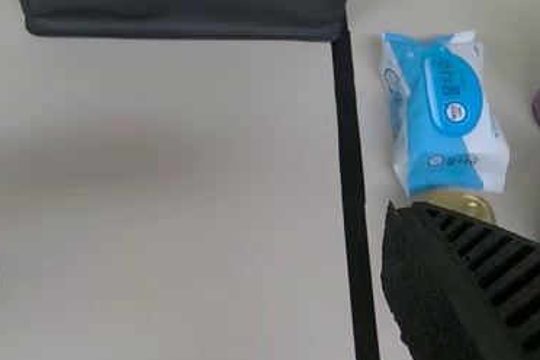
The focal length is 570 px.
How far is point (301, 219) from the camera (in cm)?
46.7
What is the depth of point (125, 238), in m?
0.458
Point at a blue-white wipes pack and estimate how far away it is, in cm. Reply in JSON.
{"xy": [452, 147], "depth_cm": 44.5}
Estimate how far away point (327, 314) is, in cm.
43.5
